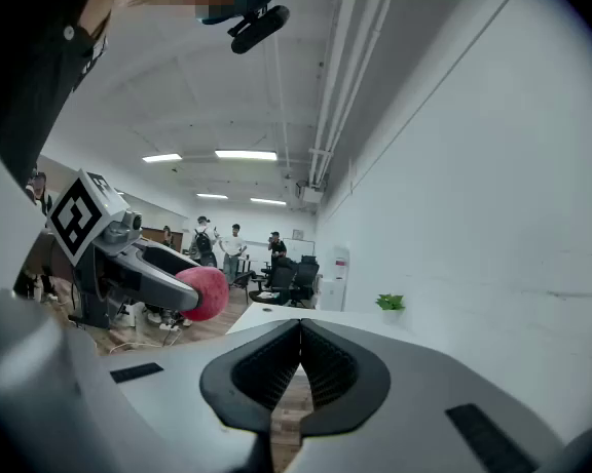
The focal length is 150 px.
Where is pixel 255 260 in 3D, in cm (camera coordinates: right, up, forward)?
(-134.7, -77.7, 501.1)

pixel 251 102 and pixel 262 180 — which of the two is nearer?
pixel 251 102

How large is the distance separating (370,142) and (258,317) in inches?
83.49

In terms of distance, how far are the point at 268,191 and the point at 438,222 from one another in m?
5.220

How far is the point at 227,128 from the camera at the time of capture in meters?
2.888

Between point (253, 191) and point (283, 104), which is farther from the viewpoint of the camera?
point (253, 191)

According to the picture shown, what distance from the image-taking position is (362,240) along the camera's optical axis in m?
1.605

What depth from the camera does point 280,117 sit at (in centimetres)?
253.5

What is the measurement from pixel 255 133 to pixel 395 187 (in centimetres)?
319.9

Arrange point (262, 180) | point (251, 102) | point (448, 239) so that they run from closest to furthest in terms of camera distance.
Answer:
1. point (448, 239)
2. point (251, 102)
3. point (262, 180)

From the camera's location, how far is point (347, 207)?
7.603 ft

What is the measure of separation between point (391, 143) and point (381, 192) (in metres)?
0.465

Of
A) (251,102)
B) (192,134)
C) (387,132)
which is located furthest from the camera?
(192,134)

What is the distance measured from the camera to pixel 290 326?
94 millimetres

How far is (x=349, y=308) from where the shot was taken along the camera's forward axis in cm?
160.4

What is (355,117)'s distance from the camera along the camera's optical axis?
7.209 feet

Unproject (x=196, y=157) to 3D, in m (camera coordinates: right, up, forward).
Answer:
(-2.797, 2.229, 3.718)

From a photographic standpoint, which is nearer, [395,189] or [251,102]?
[395,189]

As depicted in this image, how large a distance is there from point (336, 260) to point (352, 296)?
522mm

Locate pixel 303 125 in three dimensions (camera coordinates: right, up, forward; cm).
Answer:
(12.8, 219.8, 269.5)

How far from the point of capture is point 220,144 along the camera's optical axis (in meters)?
3.397

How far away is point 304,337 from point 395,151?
4.926ft

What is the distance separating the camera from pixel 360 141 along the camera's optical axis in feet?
6.453
